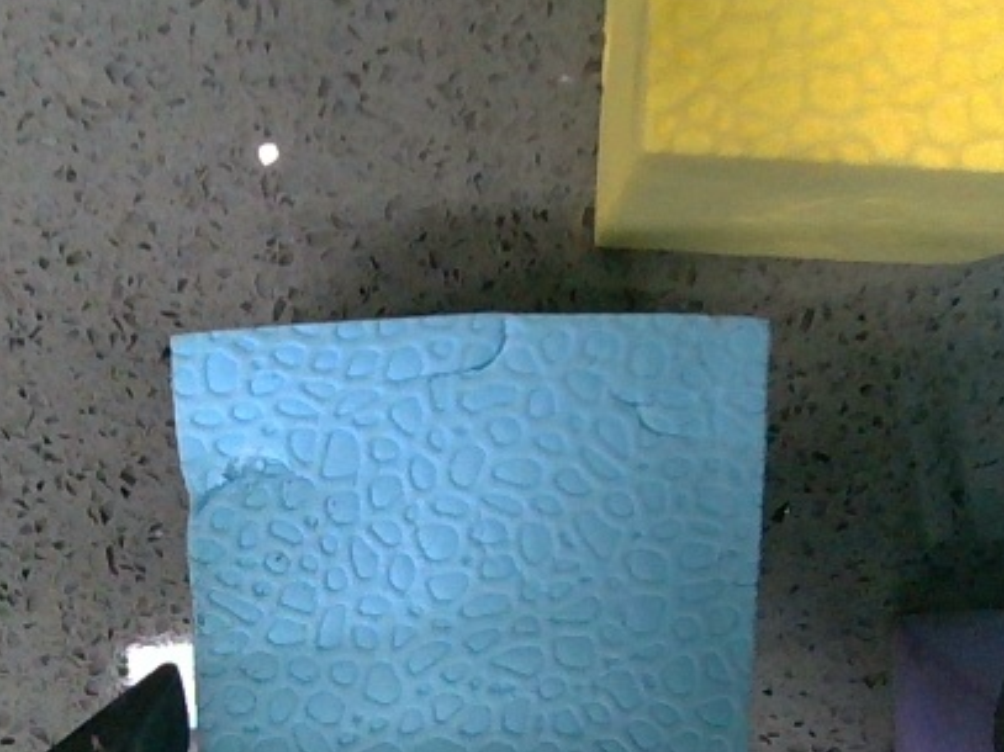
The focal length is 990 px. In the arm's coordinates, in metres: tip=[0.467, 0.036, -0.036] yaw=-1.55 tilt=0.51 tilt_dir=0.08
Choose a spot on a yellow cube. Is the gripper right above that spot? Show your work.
Yellow cube: pixel (872, 62)
Where the gripper would land: (569, 691)
Error right in the picture: about 0.023 m
Error up in the picture: about 0.058 m
Picture right, in the arm's axes = (cos(yaw), sin(yaw)) = (cos(-1.55), sin(-1.55)) = (0.021, -1.000)
Picture up, in the arm's axes = (-sin(yaw), cos(yaw)) = (1.000, 0.021)
Move = error right * picture right + error up * picture up = 0.023 * (0.021, -1.000) + 0.058 * (1.000, 0.021) = (0.058, -0.022) m
Goal = tip + move = (0.467, 0.036) + (0.058, -0.022) = (0.525, 0.014) m
Distance to move = sqrt(0.058^2 + (-0.022)^2) = 0.062 m
Lined up (within 0.02 m)? 0.062 >= 0.02, so no
